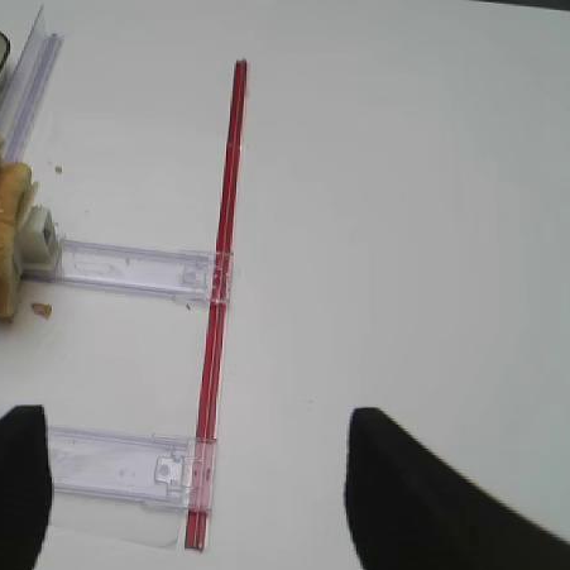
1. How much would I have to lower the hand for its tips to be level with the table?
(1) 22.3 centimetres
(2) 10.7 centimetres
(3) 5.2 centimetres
1
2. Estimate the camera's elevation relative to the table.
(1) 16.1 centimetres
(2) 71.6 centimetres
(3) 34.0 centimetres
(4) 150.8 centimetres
3
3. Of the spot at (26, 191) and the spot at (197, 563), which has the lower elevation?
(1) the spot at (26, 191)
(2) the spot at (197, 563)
2
